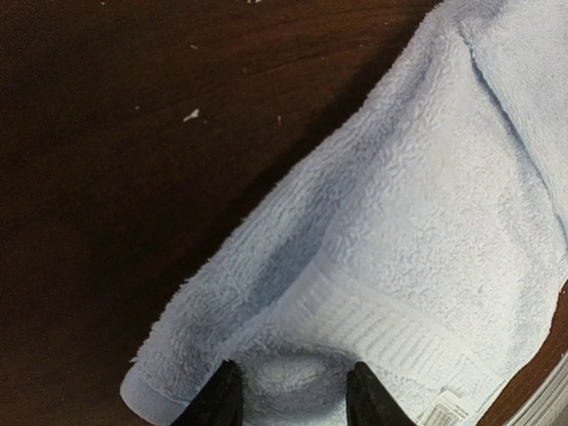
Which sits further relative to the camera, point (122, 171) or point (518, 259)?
point (518, 259)

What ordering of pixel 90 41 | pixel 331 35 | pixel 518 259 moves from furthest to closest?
pixel 518 259 → pixel 331 35 → pixel 90 41

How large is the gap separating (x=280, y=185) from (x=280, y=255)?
0.075ft

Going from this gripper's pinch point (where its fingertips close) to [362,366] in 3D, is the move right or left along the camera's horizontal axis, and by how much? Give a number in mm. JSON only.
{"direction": "right", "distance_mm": 21}

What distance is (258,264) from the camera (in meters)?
0.09

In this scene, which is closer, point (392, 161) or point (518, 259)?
point (392, 161)

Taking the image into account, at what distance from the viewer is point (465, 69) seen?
8.9 centimetres

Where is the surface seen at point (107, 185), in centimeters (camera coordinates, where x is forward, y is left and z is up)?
(8.0, 5.7, 1.1)

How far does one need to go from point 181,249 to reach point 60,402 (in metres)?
0.09

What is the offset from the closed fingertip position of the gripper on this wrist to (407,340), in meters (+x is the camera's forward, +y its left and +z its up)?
(0.004, -0.041, 0.010)

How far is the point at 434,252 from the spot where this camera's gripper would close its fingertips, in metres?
0.07

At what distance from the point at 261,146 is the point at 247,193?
15 mm

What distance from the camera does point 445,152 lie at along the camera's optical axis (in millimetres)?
94

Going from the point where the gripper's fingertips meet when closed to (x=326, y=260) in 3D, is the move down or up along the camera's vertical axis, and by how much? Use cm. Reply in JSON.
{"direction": "up", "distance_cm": 4.2}

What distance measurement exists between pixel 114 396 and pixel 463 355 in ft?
0.49

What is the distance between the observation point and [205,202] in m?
0.09

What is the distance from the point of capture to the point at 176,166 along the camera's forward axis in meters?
0.09

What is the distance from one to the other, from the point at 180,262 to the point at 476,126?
119mm

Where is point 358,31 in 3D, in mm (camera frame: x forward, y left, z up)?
(94, -25, 71)

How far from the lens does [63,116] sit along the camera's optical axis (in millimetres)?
73

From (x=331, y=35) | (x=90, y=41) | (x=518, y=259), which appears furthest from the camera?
(x=518, y=259)

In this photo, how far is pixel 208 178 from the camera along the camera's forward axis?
3.48 inches

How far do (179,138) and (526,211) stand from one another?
0.15 metres

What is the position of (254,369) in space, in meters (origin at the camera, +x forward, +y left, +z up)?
(0.082, 0.011, -0.044)

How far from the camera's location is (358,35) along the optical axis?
9.5 centimetres

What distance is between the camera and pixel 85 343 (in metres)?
0.08
